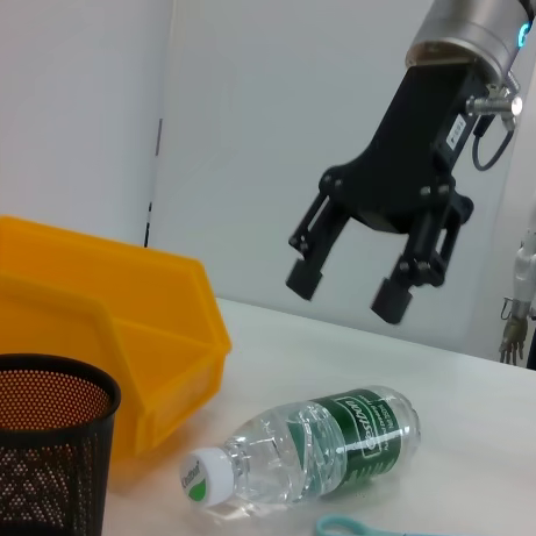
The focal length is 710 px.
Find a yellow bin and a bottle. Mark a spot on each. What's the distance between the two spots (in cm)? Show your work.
Yellow bin: at (45, 315), depth ≈ 42.7 cm
Bottle: at (312, 447), depth ≈ 43.1 cm
Difference in the image plane ≈ 18.0 cm
Depth difference = 43.1 - 42.7 = 0.4 cm
Distance = √(difference in the image plane² + depth difference²) = √(18.0² + 0.4²) = 18.0 cm
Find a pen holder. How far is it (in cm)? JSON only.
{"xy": [22, 455], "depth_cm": 29.2}
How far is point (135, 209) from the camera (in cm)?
85.8
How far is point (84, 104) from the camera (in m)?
0.691
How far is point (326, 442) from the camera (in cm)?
43.7
